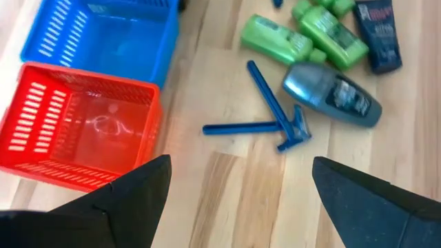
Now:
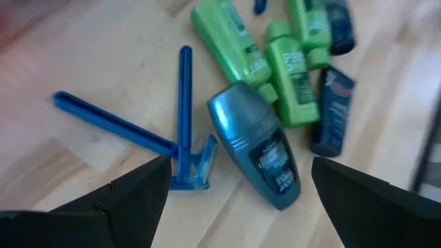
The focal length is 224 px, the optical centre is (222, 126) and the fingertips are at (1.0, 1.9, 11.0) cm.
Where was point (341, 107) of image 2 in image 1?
[384, 27]
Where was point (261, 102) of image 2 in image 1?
[315, 65]
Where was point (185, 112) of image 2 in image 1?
[271, 99]
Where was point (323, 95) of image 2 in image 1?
[364, 27]
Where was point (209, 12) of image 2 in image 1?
[251, 32]
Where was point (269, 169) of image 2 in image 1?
[345, 104]
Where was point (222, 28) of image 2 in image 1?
[264, 36]
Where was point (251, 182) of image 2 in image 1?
[338, 119]
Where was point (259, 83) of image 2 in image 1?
[308, 54]
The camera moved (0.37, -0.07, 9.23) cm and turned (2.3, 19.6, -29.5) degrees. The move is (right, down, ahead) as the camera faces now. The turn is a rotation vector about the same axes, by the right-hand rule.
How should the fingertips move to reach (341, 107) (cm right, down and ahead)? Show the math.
Same point in image 1: (384, 27)
Lens distortion: small
Corrected for the turn = (384, 27) rotated by (-2.3, -19.6, 29.5) degrees = (308, 112)
Disparity in x = 308 - 341 = -33 px
Pixels from centre = 308 - 222 = 86 px
Depth = (focal length · move right - pixels from centre · move ahead) / disparity = (224 · 0.37 - 86 · 9.23) / (-33) = (82.88 - 793.78) / (-33) = -710.9 / (-33) = 21.5 cm
Right of the camera = (x - centre x) · depth / focal length = (341 - 222) · 21.5 / 224 = 11.4 cm
Down from the camera = (y - centre y) · depth / focal length = (107 - 126) · 21.5 / 224 = -1.8 cm
From the fingertips = (right, down, depth) - fingertips = (11.4, -1.8, 21.5) - (1.0, 1.9, 11.0) = (10.4, -3.7, 10.5) cm
Would closing now pinch that exact spot? no
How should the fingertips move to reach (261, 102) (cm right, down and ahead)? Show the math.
Same point in image 1: (315, 65)
Lens distortion: small
Corrected for the turn = (315, 65) rotated by (-2.3, -19.6, 29.5) degrees = (250, 109)
Disparity in x = 250 - 261 = -11 px
Pixels from centre = 250 - 222 = 28 px
Depth = (focal length · move right - pixels from centre · move ahead) / disparity = (224 · 0.37 - 28 · 9.23) / (-11) = (82.88 - 258.44) / (-11) = -175.56 / (-11) = 16.0 cm
Right of the camera = (x - centre x) · depth / focal length = (261 - 222) · 16.0 / 224 = 2.8 cm
Down from the camera = (y - centre y) · depth / focal length = (102 - 126) · 16.0 / 224 = -1.7 cm
From the fingertips = (right, down, depth) - fingertips = (2.8, -1.7, 16.0) - (1.0, 1.9, 11.0) = (1.8, -3.6, 5.0) cm
Would closing now pinch that exact spot? no
